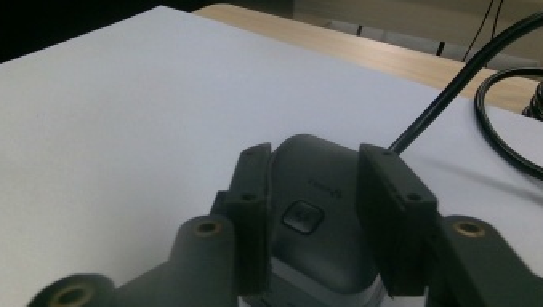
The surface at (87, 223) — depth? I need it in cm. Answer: 20.1 centimeters.
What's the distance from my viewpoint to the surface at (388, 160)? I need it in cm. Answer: 9.0 centimeters.
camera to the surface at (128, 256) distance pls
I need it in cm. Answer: 18.2 centimeters.
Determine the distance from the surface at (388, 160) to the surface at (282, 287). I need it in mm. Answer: 61 millimeters.
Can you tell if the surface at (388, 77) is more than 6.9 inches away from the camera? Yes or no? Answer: Yes.
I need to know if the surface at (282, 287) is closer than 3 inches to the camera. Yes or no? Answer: No.
